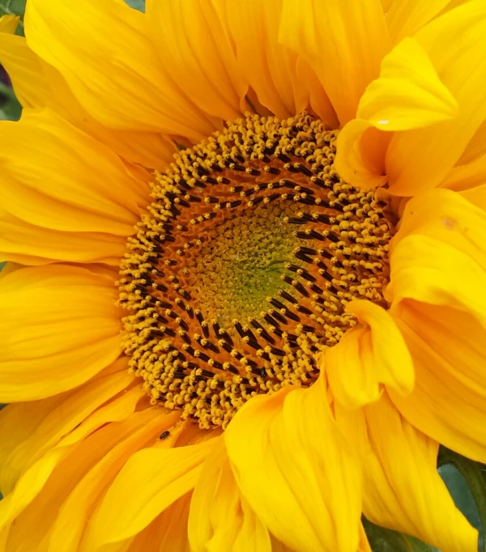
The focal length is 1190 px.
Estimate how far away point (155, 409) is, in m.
0.464
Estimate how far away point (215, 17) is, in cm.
42.2
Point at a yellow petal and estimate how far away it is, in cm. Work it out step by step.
Pixel: (408, 482)
Edges: (364, 408), (449, 550)
Size in the image = √((449 - 364)² + (550 - 408)²) = 165 px
True size ≈ 5.0 cm
Depth = focal length × true size / size in the image = 1190 × 5.0 / 165 = 36.1 cm
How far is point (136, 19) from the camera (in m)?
0.433
